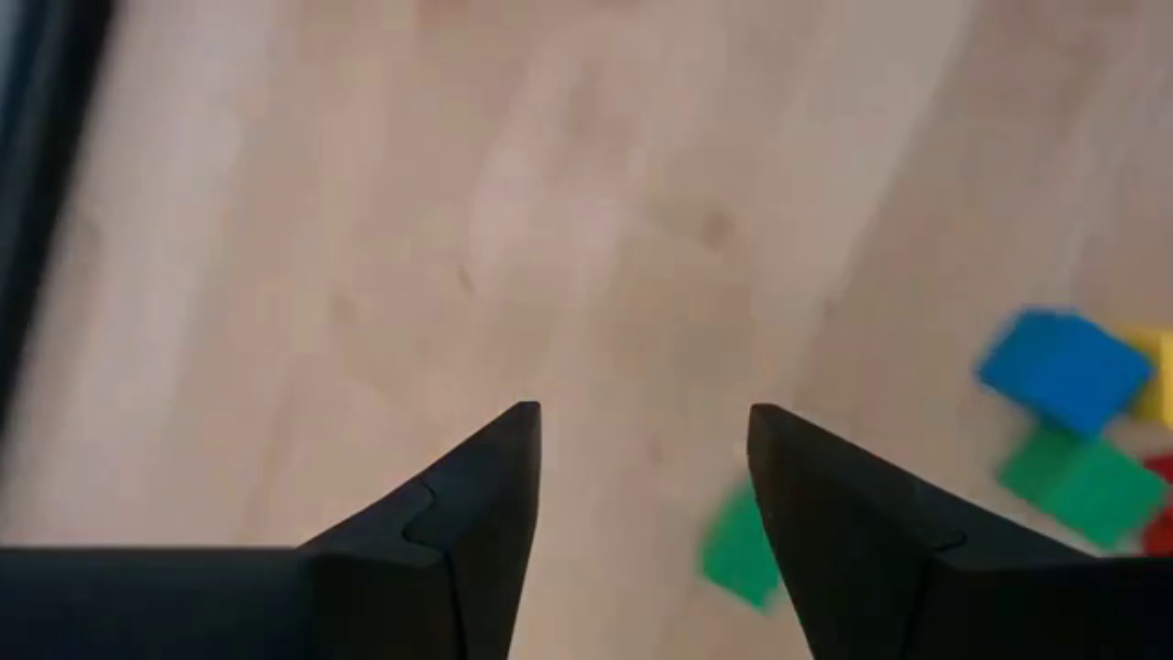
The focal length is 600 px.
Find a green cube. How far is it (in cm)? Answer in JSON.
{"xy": [1069, 473], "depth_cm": 19.1}
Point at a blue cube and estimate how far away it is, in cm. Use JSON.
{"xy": [1060, 367], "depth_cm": 18.8}
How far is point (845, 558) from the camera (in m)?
0.073
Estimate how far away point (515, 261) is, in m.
0.227
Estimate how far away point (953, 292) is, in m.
0.214
